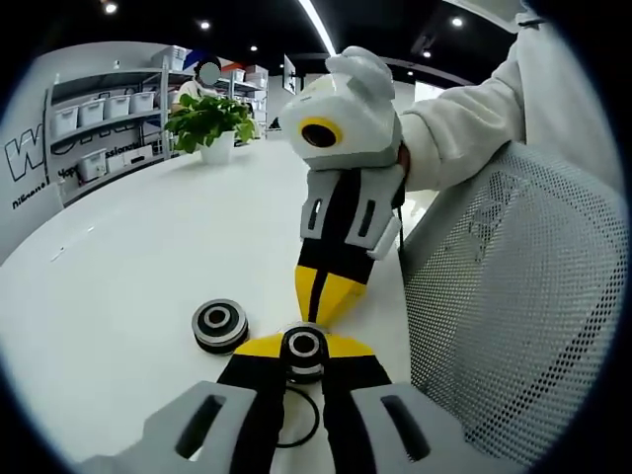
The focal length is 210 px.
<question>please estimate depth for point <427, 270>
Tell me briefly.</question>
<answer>21.4 centimetres or so.</answer>
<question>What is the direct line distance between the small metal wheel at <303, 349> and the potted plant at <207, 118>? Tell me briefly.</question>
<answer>Around 77.6 centimetres, point to point.</answer>
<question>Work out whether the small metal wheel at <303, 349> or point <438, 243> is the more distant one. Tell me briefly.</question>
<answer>It's point <438, 243>.</answer>
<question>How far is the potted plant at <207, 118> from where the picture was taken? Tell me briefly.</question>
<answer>About 58.7 centimetres from the camera.</answer>
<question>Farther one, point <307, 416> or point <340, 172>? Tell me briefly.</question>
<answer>It would be point <340, 172>.</answer>
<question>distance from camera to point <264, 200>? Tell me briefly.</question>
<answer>About 38.4 centimetres from the camera.</answer>
